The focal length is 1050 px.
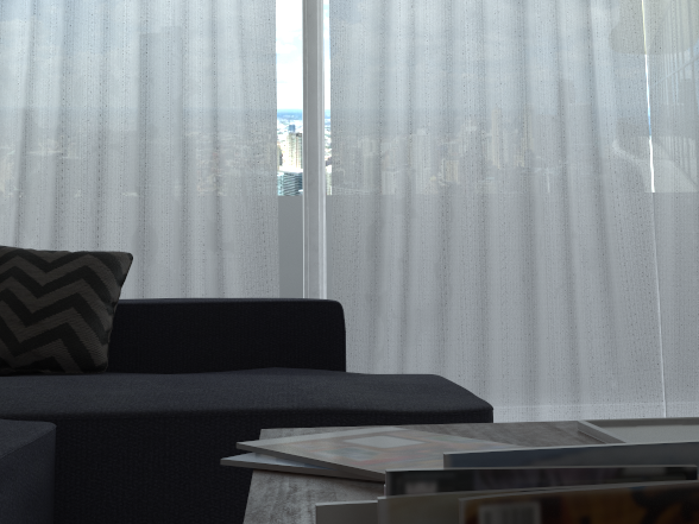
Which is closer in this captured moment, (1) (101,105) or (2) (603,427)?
(2) (603,427)

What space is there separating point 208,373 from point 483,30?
1617mm

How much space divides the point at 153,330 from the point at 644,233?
1718 mm

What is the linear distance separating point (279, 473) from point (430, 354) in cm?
249

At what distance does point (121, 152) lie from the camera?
3589mm

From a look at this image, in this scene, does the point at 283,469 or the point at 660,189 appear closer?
the point at 283,469

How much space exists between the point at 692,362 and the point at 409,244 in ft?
3.41

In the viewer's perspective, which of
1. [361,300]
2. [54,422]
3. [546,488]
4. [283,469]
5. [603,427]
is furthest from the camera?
[361,300]

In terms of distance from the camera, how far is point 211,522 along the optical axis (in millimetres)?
2058

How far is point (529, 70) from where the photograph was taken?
356 centimetres

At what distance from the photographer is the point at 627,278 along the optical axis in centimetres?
360

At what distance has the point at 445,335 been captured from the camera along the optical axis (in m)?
3.52

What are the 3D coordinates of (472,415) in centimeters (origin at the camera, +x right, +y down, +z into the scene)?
(24, 30, 210)

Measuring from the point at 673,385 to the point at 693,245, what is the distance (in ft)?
1.57

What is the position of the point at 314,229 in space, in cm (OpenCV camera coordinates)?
(-12, -11, 365)

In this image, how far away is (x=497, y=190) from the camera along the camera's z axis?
3.61m

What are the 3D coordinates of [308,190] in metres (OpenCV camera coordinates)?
(-0.14, -0.25, 3.66)

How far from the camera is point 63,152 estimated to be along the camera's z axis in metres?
3.50

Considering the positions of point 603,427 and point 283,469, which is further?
point 603,427

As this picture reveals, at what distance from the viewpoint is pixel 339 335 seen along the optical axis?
2925mm

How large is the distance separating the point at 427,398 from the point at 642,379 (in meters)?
1.56

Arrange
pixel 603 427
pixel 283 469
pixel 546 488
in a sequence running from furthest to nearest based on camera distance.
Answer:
pixel 603 427, pixel 283 469, pixel 546 488

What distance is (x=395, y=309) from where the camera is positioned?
3550 millimetres
